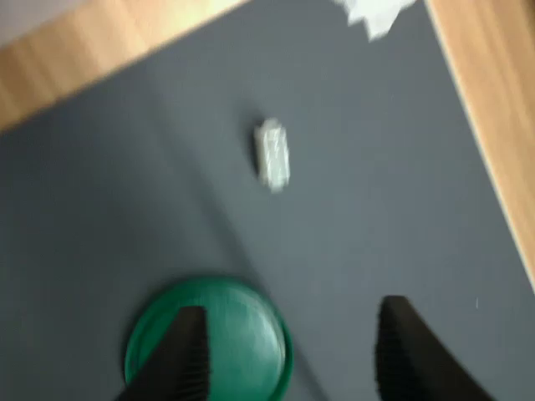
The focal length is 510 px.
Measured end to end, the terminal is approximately 3.7 cm.
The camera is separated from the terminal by 25.2 cm.
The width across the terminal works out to 1.6 cm.
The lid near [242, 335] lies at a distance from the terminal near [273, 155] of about 9.7 cm.
